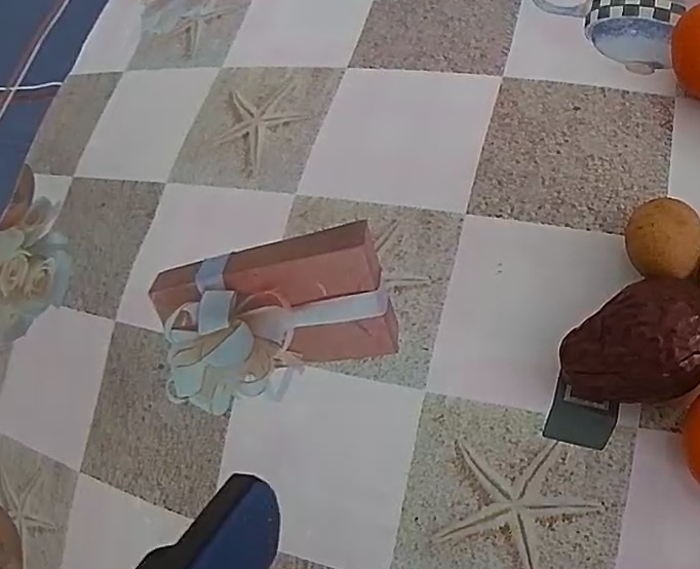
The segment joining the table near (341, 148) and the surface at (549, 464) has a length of 137 millimetres.
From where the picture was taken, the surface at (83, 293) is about 257 millimetres away.
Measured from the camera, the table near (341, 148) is 236 millimetres away.
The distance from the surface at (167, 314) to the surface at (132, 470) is 59 millimetres.
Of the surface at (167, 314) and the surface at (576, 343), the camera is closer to the surface at (576, 343).
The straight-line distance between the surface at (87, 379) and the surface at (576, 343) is 188 millimetres.
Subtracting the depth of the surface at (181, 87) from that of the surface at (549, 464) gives -110 millimetres.
